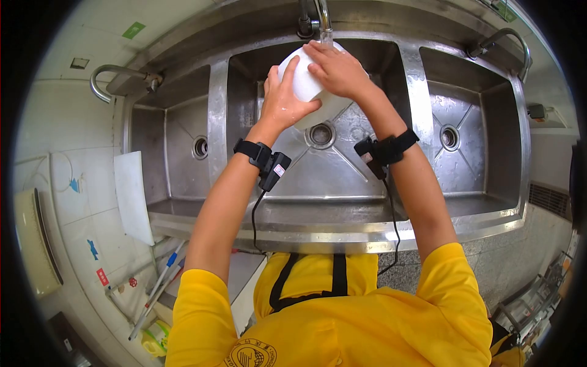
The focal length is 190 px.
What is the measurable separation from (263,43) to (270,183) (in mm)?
413

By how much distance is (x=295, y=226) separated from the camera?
48.3 cm

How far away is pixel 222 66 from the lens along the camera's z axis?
441 millimetres

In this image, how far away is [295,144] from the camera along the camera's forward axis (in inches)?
27.17

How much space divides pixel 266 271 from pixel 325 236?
0.689ft

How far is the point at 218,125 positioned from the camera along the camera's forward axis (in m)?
0.472

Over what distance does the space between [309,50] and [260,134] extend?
175 millimetres

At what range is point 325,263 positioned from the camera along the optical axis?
431mm

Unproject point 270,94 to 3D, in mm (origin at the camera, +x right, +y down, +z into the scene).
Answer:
(-49, -156, 287)

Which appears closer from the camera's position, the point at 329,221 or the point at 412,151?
the point at 412,151

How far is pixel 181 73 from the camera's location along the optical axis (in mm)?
486

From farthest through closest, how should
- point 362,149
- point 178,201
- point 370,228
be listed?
1. point 178,201
2. point 370,228
3. point 362,149

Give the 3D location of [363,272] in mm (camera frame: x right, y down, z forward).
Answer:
(158, 209, 407)

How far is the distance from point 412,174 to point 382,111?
0.308ft

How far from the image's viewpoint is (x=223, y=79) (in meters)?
0.448

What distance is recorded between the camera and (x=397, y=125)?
220 millimetres

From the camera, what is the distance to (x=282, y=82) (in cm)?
27.3

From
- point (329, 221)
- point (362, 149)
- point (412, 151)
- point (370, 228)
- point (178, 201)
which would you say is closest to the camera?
point (412, 151)

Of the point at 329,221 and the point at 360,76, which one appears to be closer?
the point at 360,76

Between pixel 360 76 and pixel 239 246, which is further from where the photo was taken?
pixel 239 246

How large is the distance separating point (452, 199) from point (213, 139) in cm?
87.4

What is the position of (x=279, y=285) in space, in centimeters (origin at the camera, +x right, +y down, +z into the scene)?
(-4.3, 22.2, 38.2)

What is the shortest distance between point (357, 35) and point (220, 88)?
41.3 cm
